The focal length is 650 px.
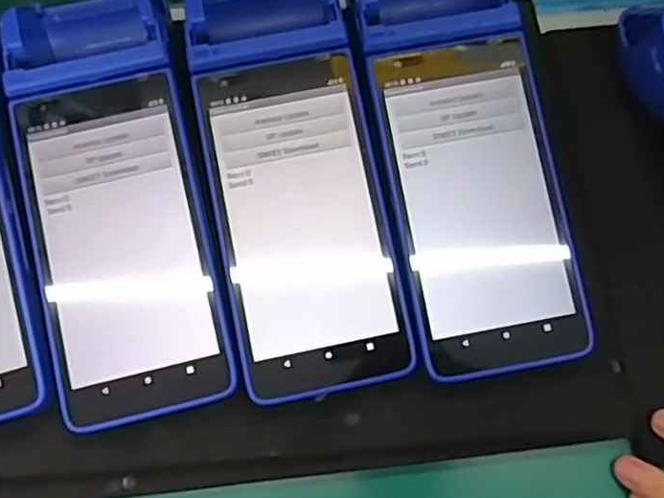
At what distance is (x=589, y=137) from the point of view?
0.366 metres

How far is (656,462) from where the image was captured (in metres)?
0.311

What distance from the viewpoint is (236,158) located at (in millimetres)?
318

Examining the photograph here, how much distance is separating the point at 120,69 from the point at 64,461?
7.52 inches

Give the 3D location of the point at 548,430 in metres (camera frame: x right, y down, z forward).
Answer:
(0.104, 0.087, 0.310)

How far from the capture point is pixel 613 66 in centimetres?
36.6

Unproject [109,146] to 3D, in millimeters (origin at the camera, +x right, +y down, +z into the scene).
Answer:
(-107, -50, 321)

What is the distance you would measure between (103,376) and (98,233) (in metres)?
0.067

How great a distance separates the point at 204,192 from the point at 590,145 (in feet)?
0.707

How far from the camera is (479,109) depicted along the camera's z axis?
0.318m

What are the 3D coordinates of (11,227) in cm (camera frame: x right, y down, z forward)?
(-15.2, -1.0, 31.7)

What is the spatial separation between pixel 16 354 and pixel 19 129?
0.107m

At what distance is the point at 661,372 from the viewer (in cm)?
32.1

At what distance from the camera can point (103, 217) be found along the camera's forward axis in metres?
0.316

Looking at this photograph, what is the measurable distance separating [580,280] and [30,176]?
26.6 centimetres

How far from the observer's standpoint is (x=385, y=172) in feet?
1.037

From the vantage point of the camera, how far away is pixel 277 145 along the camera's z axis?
0.319 metres

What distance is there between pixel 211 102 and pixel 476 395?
19.1 centimetres
